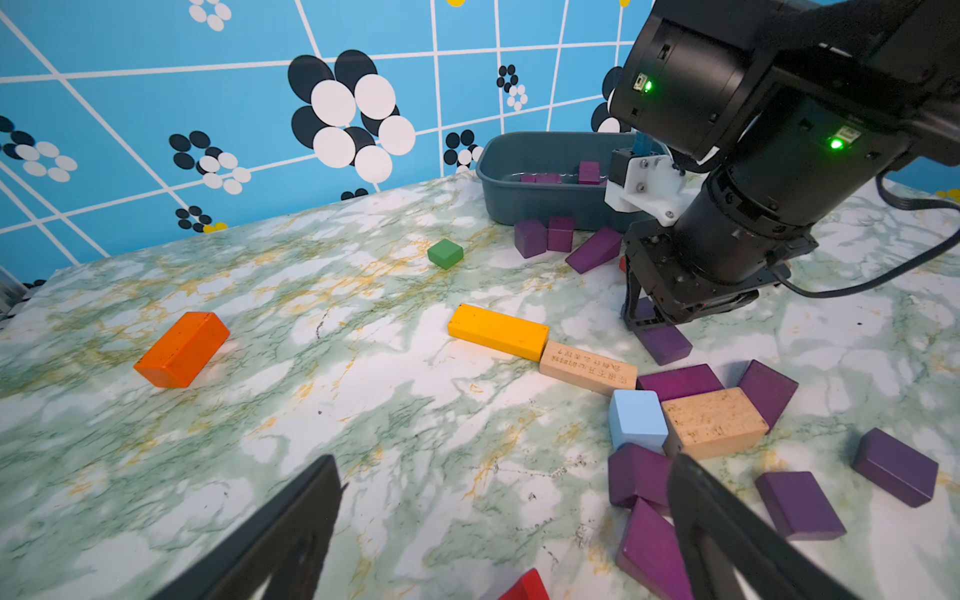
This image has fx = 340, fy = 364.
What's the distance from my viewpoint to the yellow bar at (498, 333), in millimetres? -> About 305 mm.
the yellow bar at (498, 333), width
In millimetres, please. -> About 32 mm.
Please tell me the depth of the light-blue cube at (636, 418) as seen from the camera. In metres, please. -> About 0.227 m.
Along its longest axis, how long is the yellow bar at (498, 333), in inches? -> About 3.6 in.
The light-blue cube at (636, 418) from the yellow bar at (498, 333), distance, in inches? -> About 5.1 in.
